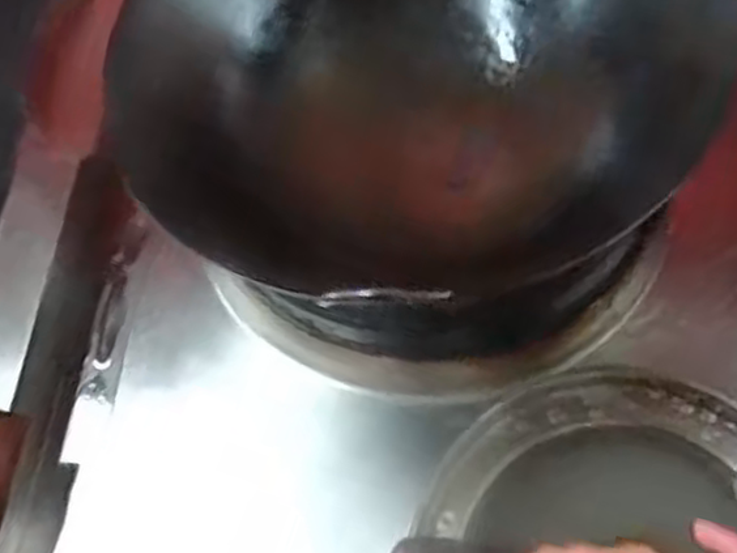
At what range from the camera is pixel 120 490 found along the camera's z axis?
79.2 cm

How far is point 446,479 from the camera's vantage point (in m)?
0.670

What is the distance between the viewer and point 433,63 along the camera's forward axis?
0.822 m

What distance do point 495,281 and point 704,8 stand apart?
280mm

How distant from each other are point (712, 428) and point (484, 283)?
0.219 m

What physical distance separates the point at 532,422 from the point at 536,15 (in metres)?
0.367

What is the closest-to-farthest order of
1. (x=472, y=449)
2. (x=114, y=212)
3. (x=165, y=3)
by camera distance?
(x=472, y=449) → (x=165, y=3) → (x=114, y=212)

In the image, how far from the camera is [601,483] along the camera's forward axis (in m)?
0.710

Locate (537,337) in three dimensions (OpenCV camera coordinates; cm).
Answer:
(14.4, 5.2, 73.6)

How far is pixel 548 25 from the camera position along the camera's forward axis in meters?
0.782

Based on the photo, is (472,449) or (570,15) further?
(570,15)

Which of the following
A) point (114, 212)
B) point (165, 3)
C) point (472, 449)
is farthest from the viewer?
point (114, 212)

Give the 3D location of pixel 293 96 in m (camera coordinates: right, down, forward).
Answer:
(-0.066, -0.163, 0.800)

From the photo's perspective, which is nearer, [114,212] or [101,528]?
[101,528]

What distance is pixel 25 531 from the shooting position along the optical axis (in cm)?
78.5

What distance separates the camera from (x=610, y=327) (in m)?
0.769

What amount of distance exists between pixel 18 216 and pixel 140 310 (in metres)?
0.144

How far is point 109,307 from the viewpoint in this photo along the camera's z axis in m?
0.874

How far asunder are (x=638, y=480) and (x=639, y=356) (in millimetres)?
119

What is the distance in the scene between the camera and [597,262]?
28.44 inches

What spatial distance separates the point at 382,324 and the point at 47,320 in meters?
0.303

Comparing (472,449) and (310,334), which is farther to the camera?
(310,334)

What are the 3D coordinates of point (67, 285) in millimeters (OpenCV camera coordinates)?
(-273, 8, 828)
